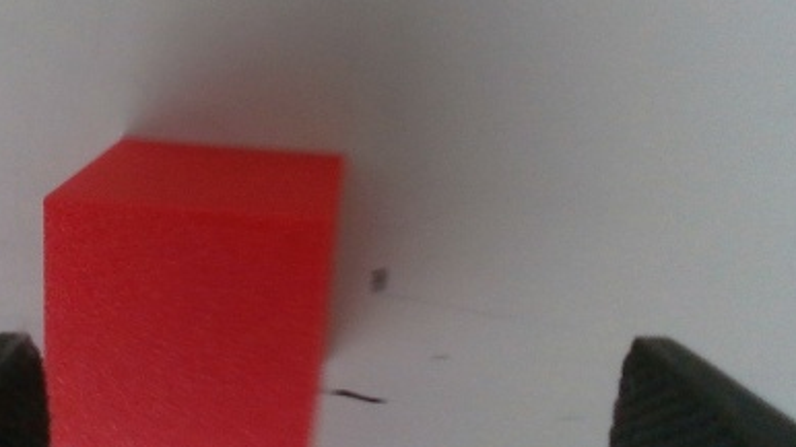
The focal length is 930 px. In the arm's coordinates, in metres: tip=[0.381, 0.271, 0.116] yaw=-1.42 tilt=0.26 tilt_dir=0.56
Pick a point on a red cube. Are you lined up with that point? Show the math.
Red cube: pixel (192, 299)
Going straight down, the gripper lands at: (346, 270)
Offset right in the picture ≈ -0.023 m
Offset up in the picture ≈ 0.006 m, ignoring height (the point only appears below the landing spot because of the viewpoint)
Picture right, in the arm's axes = (cos(yaw), sin(yaw)) = (cos(-1.42), sin(-1.42)) = (0.150, -0.989)
Picture up, in the arm's axes = (-sin(yaw), cos(yaw)) = (0.989, 0.150)
Move = offset right × picture right + offset up × picture up = -0.023 × (0.150, -0.989) + 0.006 × (0.989, 0.150) = (0.002, 0.024) m
Target = tip + move = (0.381, 0.271) + (0.002, 0.024) = (0.383, 0.295) m
Length of the move = √(0.002² + 0.024²) = 0.024 m
Lined up (within 0.02 m)? 0.024 ≥ 0.02, so no
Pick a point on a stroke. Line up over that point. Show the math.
Stroke: pixel (355, 396)
Going straight down, the gripper lands at: (346, 270)
Offset right in the picture ≈ 0.002 m
Offset up in the picture ≈ -0.030 m
Picture right, in the arm's axes = (cos(yaw), sin(yaw)) = (cos(-1.42), sin(-1.42)) = (0.150, -0.989)
Picture up, in the arm's axes = (-sin(yaw), cos(yaw)) = (0.989, 0.150)
Move = offset right × picture right + offset up × picture up = 0.002 × (0.150, -0.989) + (-0.030) × (0.989, 0.150) = (-0.029, -0.006) m
Target = tip + move = (0.381, 0.271) + (-0.029, -0.006) = (0.352, 0.265) m
Length of the move = √((-0.029)² + (-0.006)²) = 0.030 m
Lined up before moving (within 0.02 m)? 0.030 ≥ 0.02, so no
